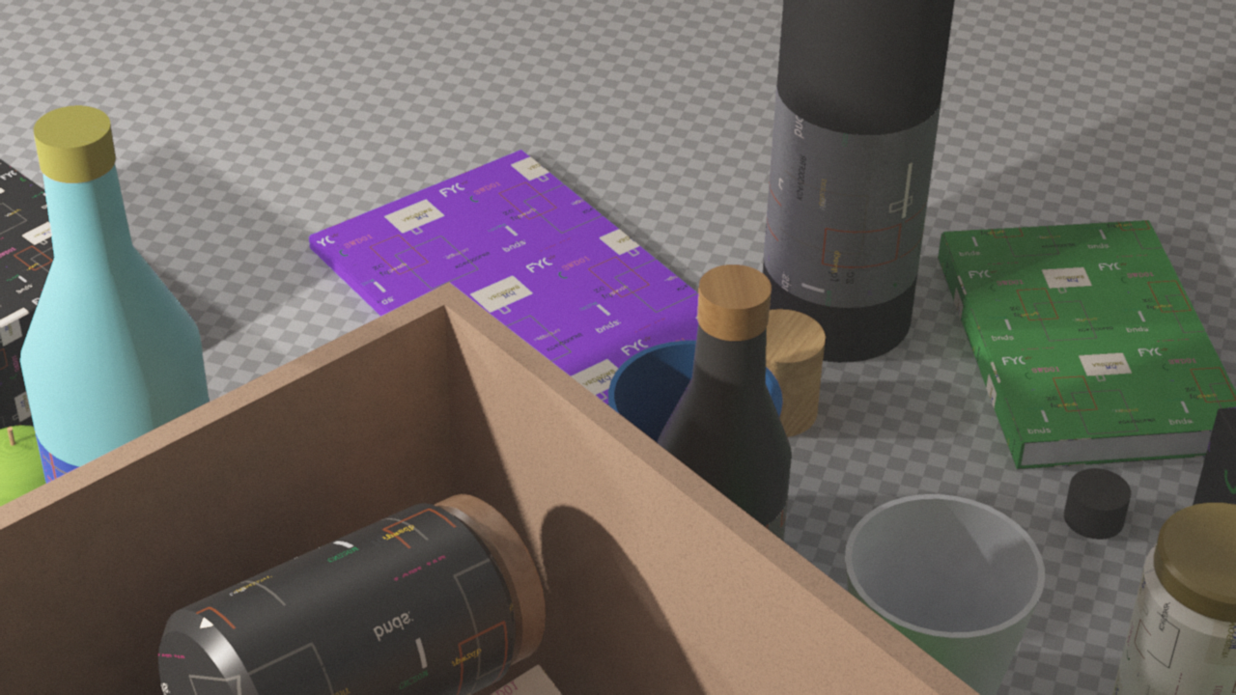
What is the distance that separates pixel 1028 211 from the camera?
4.342 feet

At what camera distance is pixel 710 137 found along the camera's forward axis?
4.526 ft

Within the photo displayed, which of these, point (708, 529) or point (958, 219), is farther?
point (958, 219)

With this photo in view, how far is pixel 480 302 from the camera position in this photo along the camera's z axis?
4.039 ft

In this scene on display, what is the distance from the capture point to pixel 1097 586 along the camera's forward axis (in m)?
1.080

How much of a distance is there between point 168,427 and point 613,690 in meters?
0.228

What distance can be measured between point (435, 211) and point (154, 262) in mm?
170

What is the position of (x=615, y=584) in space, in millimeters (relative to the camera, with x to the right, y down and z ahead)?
(-1, 98, 883)

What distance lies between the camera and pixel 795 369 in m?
1.131

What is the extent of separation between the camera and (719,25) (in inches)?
58.45

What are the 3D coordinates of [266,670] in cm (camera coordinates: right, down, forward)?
(-12.6, 11.6, 76.9)

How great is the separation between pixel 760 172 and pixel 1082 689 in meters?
0.445

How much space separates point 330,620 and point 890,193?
1.535ft

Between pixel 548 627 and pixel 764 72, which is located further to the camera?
pixel 764 72

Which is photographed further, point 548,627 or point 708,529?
point 548,627

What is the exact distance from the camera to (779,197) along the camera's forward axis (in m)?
1.167

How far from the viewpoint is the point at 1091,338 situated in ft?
3.935

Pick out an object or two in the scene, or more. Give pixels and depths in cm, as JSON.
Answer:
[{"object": "jar", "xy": [370, 613], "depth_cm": 79.6}]
